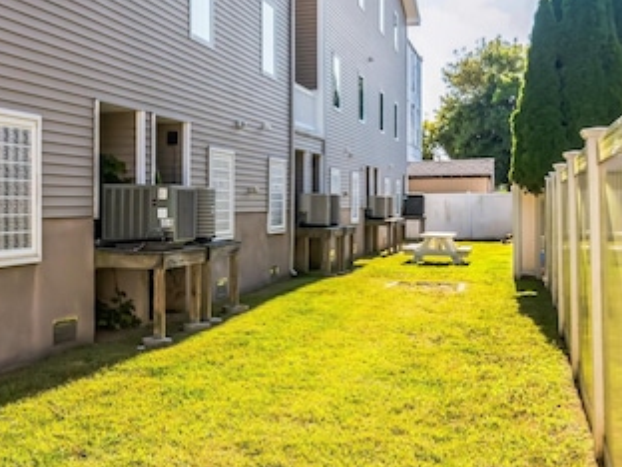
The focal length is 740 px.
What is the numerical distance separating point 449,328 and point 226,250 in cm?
287

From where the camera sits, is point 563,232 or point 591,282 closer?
point 591,282

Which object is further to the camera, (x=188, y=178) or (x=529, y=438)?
(x=188, y=178)

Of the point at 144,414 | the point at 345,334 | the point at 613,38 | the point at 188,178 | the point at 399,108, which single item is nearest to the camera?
the point at 144,414

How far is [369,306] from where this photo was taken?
10349 millimetres

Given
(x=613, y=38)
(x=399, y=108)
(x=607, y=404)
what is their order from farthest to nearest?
(x=399, y=108) → (x=613, y=38) → (x=607, y=404)

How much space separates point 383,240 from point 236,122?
1043 cm

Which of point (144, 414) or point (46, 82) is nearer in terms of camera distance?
point (144, 414)

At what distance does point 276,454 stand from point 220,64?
7666mm

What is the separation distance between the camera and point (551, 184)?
10082 millimetres

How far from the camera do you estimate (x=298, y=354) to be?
723 cm

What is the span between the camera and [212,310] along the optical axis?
9.83 metres

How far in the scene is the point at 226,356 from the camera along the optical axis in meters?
7.09

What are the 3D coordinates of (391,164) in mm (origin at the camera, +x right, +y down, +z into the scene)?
(2608, -2302, 24918)

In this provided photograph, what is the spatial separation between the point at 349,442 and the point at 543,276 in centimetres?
974

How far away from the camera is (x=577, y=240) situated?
5820 millimetres

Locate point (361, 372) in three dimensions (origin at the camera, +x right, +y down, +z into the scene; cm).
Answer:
(42, 118, 653)

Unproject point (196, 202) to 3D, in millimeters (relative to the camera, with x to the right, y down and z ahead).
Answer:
(-1394, -375, 8844)

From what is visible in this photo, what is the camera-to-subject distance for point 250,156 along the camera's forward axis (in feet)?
40.4

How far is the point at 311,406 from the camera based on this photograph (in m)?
5.45

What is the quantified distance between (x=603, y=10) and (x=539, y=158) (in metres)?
2.67

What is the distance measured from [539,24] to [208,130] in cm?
664

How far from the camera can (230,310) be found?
9.89 metres
